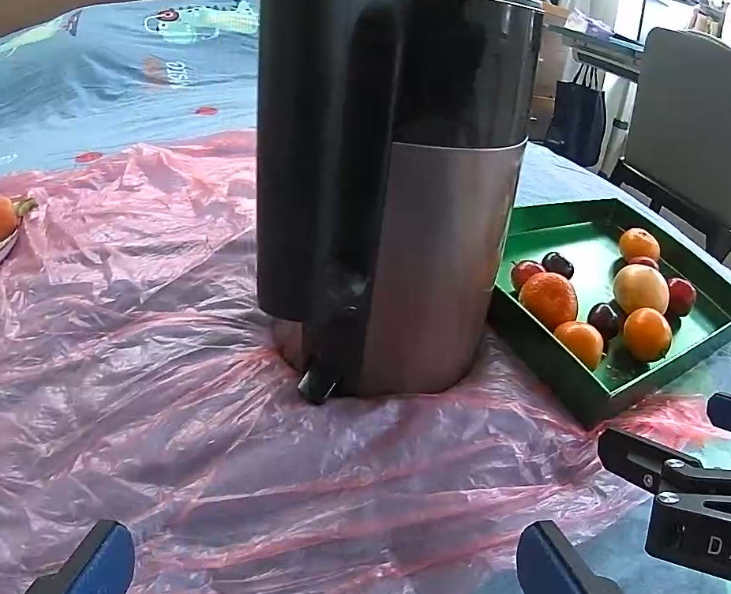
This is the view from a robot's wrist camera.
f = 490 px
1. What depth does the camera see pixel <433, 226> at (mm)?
231 millimeters
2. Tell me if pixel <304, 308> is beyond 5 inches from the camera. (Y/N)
Y
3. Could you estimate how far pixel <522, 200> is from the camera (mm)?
550 millimeters
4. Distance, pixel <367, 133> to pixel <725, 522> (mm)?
195 millimeters
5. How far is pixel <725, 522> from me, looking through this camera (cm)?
10.5 centimeters
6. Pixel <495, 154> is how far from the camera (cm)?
21.8 centimeters
